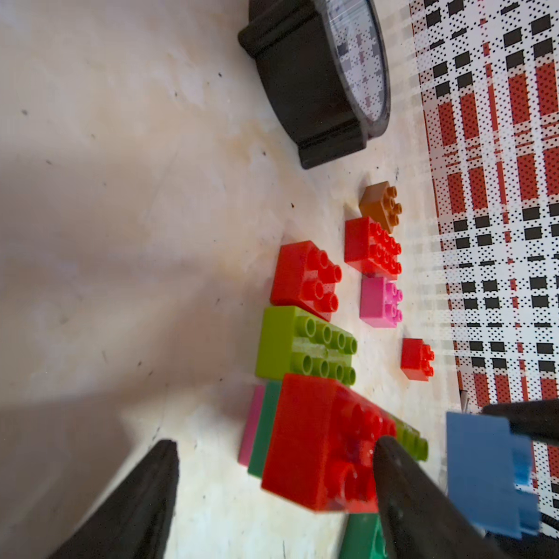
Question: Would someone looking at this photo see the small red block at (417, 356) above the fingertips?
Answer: Yes.

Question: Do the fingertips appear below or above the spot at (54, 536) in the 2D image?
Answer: Above.

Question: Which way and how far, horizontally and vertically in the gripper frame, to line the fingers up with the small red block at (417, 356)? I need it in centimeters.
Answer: Right by 14.3 cm and down by 12.1 cm.

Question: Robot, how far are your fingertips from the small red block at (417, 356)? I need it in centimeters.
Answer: 26.3 cm.

